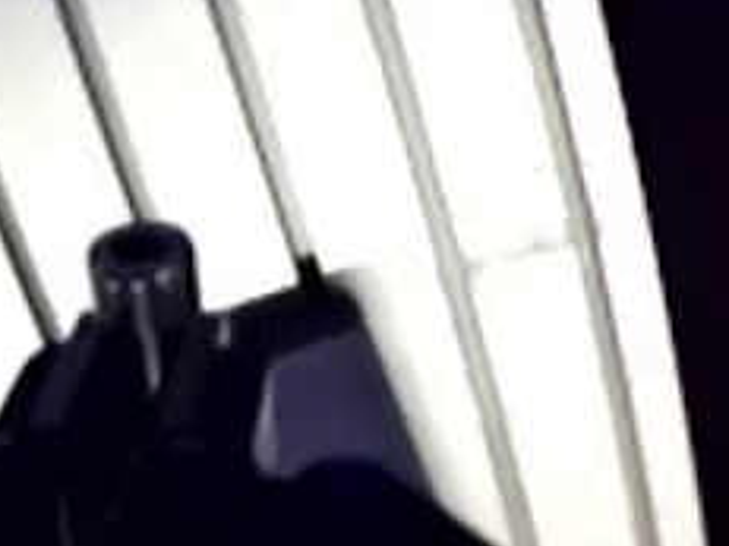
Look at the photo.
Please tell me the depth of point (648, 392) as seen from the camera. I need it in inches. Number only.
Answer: 18.3
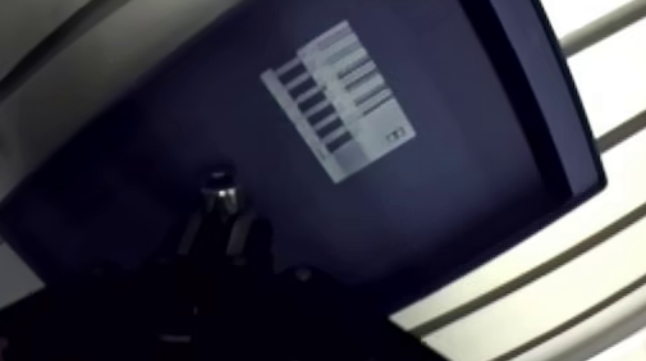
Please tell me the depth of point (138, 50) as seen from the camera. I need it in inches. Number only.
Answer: 6.5
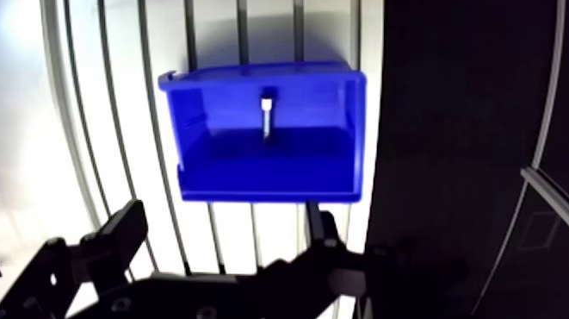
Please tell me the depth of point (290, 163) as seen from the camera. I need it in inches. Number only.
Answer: 12.0
